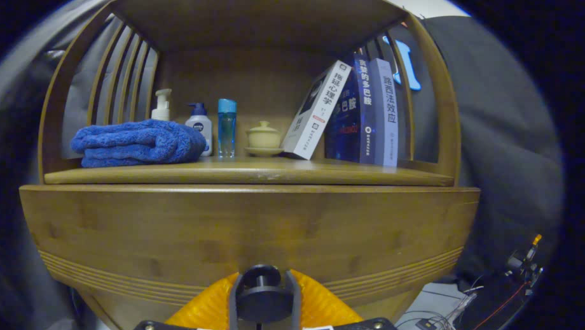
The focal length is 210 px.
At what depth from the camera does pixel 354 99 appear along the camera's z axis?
393 millimetres

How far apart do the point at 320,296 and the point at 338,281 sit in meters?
0.067

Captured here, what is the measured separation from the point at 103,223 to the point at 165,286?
82 mm

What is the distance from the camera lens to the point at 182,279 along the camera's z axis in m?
0.125

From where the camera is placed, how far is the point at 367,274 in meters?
0.162

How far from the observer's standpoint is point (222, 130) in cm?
41.9

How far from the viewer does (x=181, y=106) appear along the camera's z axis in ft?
1.531

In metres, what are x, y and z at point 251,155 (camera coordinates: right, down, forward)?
(-0.087, -0.026, 0.443)

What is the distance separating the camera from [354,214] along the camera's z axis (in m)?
0.156

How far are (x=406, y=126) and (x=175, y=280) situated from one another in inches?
16.51

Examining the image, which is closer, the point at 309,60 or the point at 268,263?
the point at 268,263

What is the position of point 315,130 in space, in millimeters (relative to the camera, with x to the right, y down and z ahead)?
(42, -71, 371)

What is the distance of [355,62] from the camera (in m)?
0.375

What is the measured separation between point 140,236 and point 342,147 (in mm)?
413

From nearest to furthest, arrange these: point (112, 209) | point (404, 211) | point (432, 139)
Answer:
point (112, 209) < point (404, 211) < point (432, 139)

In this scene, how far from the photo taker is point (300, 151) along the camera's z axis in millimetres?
368

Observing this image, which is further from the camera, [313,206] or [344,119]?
[344,119]
